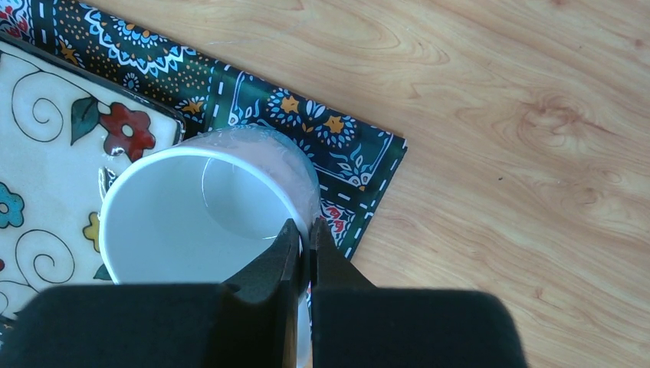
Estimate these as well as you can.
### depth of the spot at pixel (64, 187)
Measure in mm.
231 mm

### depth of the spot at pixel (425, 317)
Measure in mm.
32 mm

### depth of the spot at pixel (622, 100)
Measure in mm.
197 mm

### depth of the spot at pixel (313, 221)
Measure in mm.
139 mm

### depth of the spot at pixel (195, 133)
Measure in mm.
221 mm

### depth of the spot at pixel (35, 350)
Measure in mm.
30 mm

